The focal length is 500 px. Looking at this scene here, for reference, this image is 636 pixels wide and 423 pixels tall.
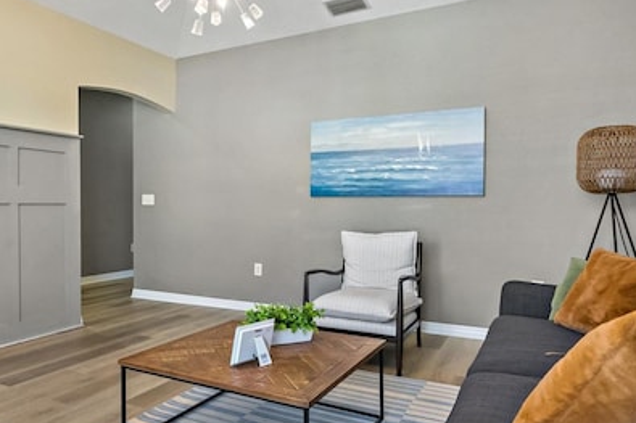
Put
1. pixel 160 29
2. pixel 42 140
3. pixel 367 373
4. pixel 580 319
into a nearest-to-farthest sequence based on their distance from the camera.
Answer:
pixel 580 319
pixel 367 373
pixel 42 140
pixel 160 29

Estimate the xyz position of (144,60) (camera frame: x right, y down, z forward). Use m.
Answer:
(-1.83, -1.59, 5.01)

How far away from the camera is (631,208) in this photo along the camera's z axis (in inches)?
155

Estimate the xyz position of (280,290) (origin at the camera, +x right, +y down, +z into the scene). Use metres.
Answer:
(-0.39, 0.79, 5.02)

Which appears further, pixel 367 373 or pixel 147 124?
pixel 147 124

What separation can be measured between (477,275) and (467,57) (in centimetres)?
180

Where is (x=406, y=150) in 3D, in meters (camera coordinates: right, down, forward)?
(0.74, -0.53, 4.50)

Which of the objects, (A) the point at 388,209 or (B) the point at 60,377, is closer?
(B) the point at 60,377

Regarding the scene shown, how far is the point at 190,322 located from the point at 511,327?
2.87 m

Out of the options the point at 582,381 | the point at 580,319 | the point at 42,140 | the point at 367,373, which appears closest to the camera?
the point at 582,381

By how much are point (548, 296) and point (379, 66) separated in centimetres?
250

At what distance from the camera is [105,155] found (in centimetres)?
677

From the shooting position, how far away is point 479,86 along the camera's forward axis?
14.2 feet

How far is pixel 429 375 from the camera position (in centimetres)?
336

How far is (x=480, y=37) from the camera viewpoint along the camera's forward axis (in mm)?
4324

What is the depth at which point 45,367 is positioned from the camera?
3135mm

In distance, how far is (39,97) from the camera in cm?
390

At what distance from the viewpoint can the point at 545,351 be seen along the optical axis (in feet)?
7.41

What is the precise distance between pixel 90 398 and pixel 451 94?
3.58m

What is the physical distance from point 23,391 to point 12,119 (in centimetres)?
217

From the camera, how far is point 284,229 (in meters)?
4.99

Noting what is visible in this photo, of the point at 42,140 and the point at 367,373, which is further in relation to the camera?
the point at 42,140

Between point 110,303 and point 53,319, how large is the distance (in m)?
1.29
